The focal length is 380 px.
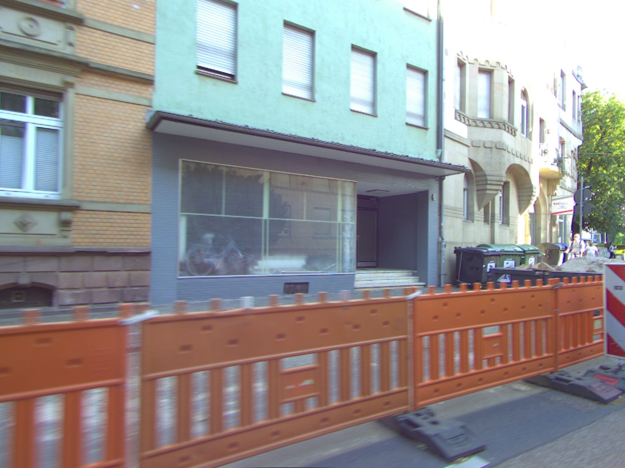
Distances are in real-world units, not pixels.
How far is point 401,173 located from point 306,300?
532 cm

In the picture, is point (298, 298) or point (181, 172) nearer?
point (181, 172)

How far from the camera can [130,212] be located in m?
7.77

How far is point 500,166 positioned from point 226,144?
11.1 m

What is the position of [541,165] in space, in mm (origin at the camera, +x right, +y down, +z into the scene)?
(10681, -3053, 18656)

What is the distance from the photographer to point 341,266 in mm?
11110

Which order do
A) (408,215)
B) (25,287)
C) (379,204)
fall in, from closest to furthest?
(25,287), (408,215), (379,204)

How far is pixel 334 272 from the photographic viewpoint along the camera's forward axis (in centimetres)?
1070

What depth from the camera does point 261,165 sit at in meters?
9.46

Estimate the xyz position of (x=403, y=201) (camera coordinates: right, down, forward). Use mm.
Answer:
(3147, -1087, 13616)

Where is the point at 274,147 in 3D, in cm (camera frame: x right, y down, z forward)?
(-97, -208, 961)

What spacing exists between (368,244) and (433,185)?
3.14m

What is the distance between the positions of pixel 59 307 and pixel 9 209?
6.30ft

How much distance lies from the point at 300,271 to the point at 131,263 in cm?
416

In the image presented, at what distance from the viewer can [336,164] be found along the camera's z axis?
35.1 ft

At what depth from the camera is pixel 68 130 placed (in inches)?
280

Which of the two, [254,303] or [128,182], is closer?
[128,182]

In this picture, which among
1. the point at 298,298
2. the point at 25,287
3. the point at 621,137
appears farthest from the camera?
the point at 621,137

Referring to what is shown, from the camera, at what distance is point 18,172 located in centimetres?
691

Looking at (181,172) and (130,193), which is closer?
(130,193)

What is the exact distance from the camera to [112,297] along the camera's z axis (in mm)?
7526

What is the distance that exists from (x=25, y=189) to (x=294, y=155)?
5.86 m

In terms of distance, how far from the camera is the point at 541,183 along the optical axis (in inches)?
837
